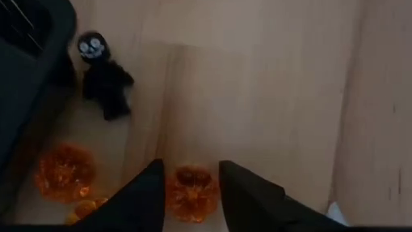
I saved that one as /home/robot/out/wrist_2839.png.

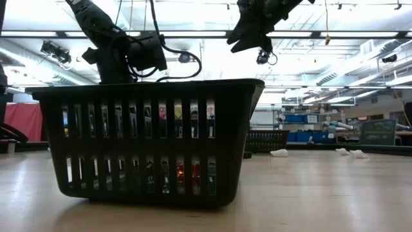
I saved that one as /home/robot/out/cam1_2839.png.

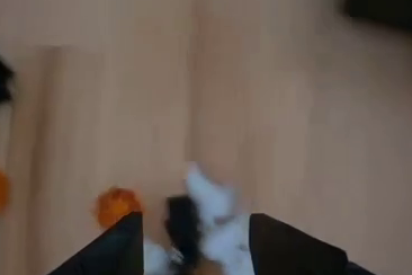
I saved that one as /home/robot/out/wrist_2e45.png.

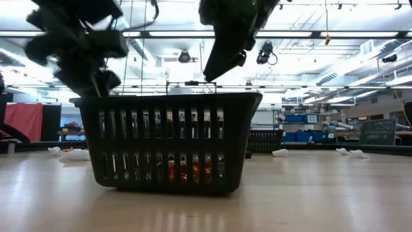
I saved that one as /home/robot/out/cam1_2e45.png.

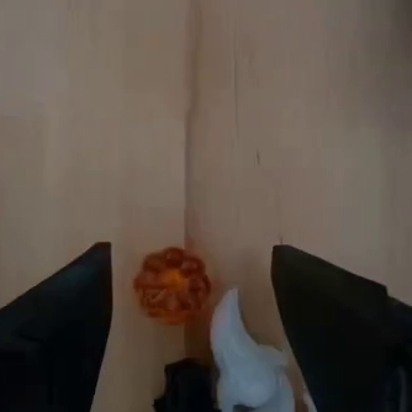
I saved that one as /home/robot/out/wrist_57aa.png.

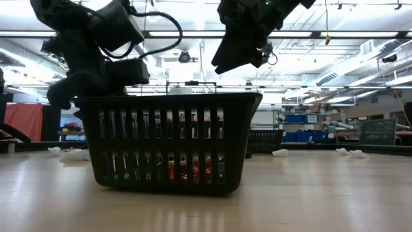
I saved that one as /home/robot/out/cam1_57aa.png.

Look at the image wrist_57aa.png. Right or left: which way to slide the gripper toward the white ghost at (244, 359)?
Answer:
Right!
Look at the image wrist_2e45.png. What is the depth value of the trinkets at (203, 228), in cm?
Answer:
Around 18 cm.
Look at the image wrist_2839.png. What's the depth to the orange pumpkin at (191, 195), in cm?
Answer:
11 cm, roughly.
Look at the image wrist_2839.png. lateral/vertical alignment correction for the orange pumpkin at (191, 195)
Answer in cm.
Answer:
About 0 cm left and 1 cm down.
